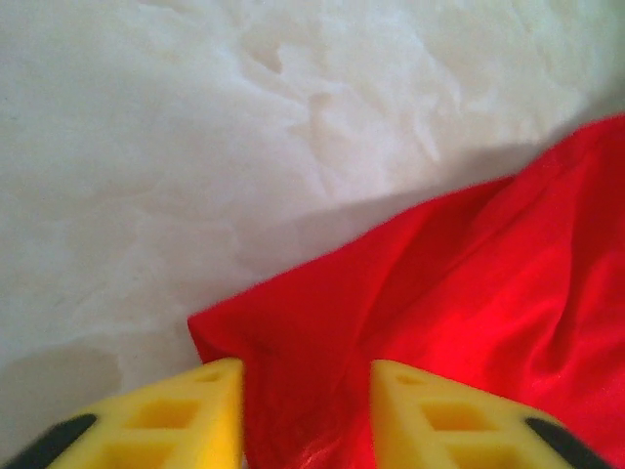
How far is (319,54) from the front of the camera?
12.2 cm

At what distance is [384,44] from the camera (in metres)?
0.134

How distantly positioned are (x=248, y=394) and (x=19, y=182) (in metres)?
0.072

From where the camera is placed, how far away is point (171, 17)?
0.331 ft

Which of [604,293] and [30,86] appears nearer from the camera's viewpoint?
[30,86]

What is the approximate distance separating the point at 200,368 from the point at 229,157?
5.7 centimetres

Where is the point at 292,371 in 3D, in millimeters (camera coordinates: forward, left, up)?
(97, 3, -34)

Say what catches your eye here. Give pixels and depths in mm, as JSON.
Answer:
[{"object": "red cloth", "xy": [469, 313], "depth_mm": 126}]

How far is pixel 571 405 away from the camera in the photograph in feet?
0.507

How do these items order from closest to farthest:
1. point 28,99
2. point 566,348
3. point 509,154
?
1. point 28,99
2. point 566,348
3. point 509,154

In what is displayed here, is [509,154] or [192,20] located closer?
[192,20]

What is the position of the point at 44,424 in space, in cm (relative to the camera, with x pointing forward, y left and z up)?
(8.8, 6.0, -4.3)

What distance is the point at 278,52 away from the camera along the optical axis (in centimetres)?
11.6

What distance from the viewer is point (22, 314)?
0.086 m

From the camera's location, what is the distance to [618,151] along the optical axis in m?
0.163

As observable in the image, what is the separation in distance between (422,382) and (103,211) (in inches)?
3.27

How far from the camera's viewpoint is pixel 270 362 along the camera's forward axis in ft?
0.317
